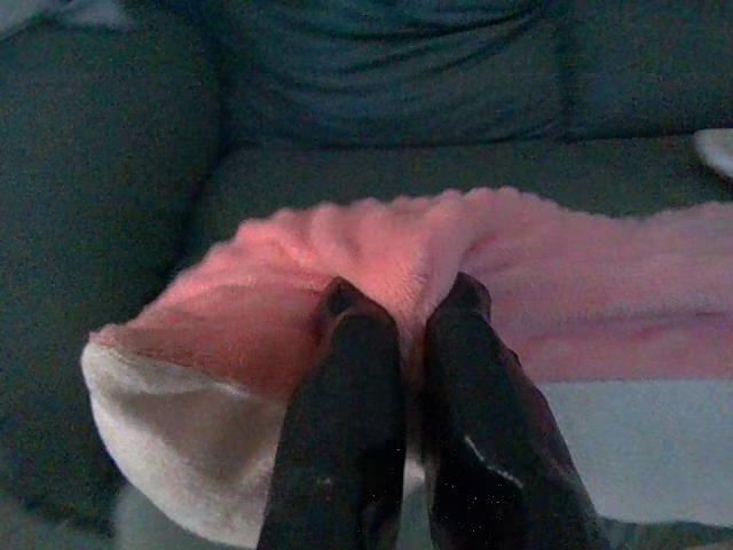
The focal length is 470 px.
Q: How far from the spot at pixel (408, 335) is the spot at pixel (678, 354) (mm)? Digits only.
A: 72
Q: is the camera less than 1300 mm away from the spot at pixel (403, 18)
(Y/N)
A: Y
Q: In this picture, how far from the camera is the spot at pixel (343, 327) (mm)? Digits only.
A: 77
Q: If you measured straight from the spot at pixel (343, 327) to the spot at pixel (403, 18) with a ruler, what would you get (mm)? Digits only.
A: 580
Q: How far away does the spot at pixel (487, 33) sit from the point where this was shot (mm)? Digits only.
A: 597
